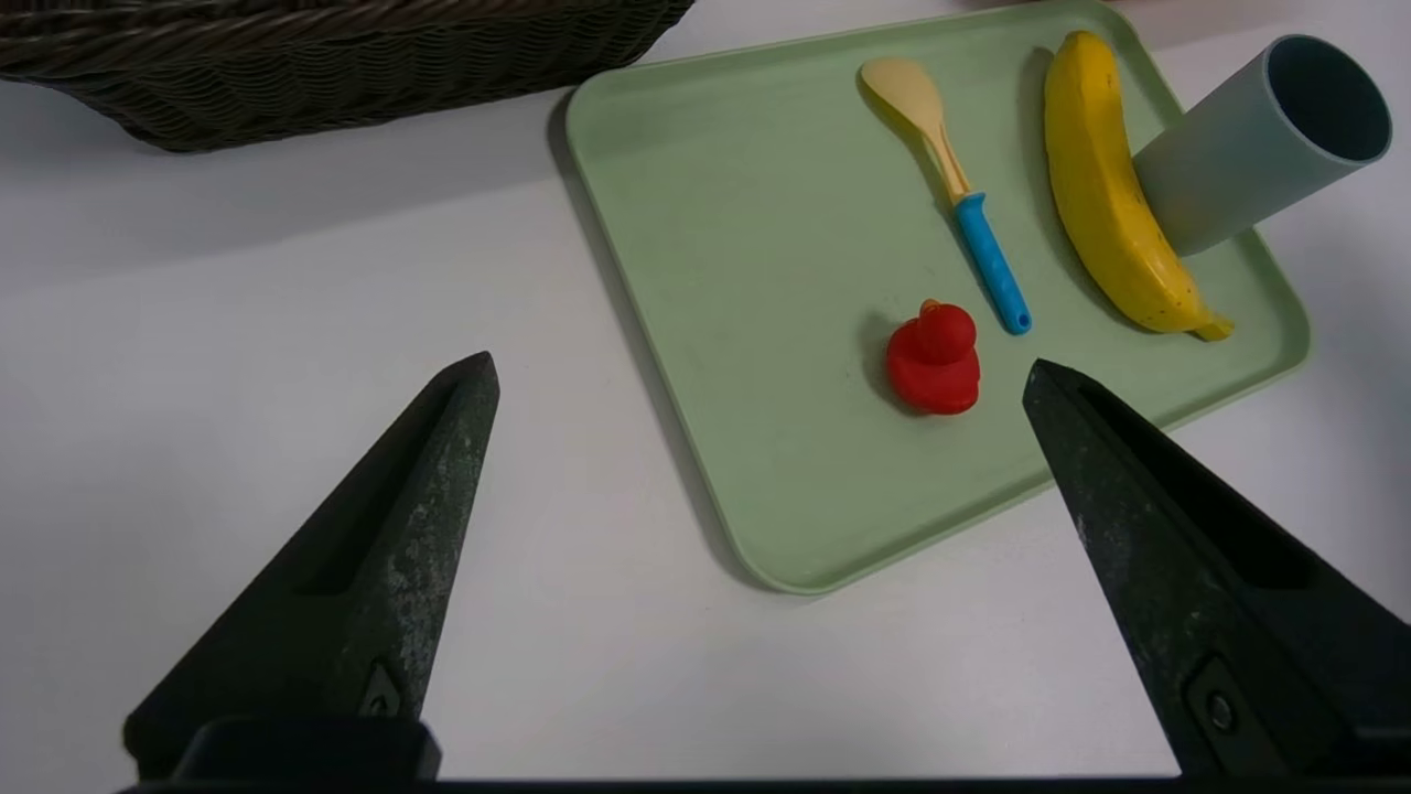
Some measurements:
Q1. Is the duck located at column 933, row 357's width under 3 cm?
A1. Nope.

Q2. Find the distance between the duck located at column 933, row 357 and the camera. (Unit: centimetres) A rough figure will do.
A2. The range from the camera to the duck located at column 933, row 357 is 32 cm.

